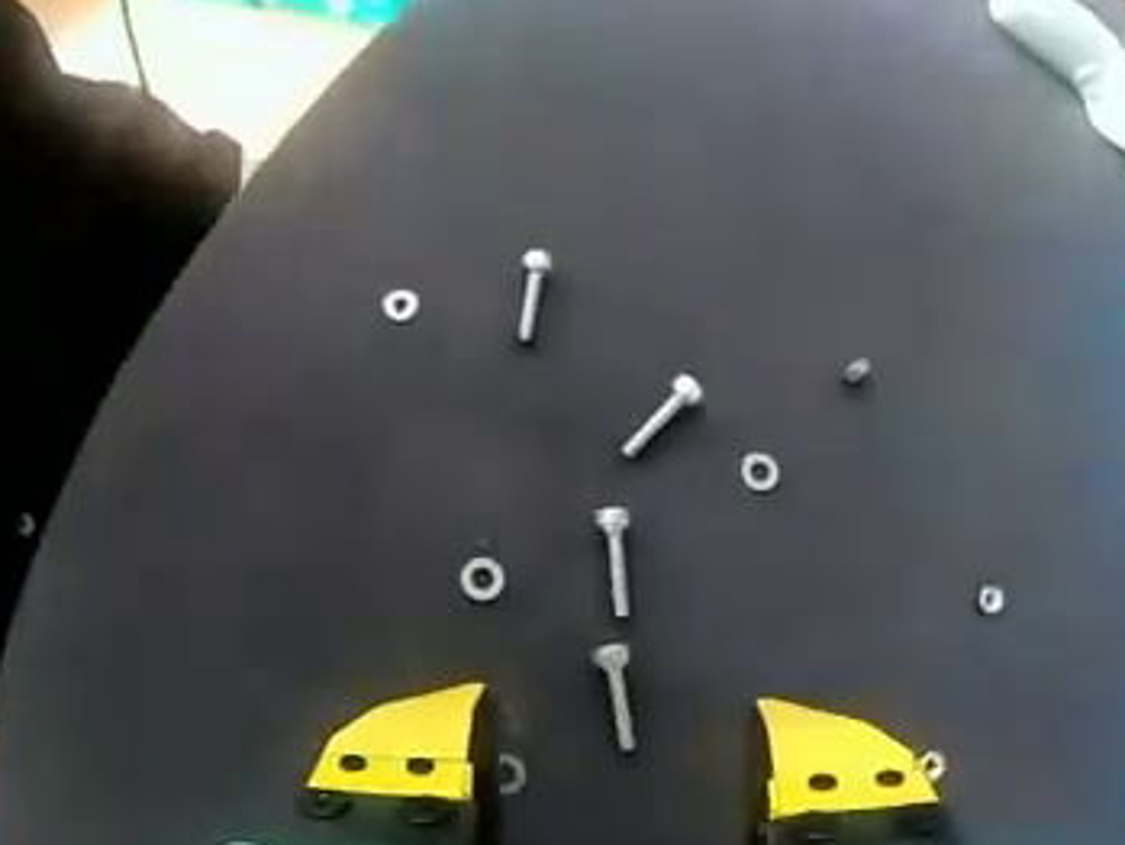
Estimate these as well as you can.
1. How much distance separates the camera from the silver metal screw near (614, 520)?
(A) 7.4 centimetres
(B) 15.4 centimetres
B
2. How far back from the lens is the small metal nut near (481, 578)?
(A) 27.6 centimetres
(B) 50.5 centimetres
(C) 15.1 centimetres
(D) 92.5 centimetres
C
